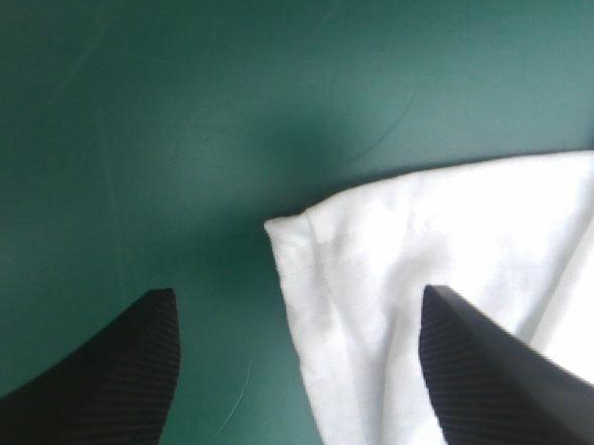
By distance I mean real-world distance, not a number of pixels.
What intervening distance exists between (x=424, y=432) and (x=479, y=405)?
0.285 feet

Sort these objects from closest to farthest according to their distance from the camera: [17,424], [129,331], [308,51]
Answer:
[17,424] → [129,331] → [308,51]

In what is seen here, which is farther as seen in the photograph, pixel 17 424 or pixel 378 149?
pixel 378 149

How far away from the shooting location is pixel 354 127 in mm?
161

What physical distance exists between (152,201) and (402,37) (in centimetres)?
9.7

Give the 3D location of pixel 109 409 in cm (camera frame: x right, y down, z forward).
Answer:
(-3.1, 3.0, 8.4)

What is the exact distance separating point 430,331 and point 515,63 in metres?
0.094

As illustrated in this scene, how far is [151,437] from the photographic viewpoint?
0.346 ft

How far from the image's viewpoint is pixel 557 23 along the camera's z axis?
0.155 m

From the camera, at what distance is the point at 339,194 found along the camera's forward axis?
161mm

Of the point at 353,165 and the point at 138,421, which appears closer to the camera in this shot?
the point at 138,421

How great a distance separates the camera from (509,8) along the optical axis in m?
0.154

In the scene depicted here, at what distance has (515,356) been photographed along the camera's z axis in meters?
0.088

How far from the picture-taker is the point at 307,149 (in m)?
0.163

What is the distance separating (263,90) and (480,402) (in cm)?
11.0

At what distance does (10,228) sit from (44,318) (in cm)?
3.3

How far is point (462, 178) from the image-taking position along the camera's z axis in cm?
16.0

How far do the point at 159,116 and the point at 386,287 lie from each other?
0.306ft

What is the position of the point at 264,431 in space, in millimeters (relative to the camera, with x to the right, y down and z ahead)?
(-11, 72, 180)

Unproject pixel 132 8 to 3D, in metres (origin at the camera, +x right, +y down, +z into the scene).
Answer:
(-0.053, -0.068, 0.156)

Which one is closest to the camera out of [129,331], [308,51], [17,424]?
[17,424]

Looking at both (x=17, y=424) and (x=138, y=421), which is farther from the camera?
(x=138, y=421)

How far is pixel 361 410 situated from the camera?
0.175 meters
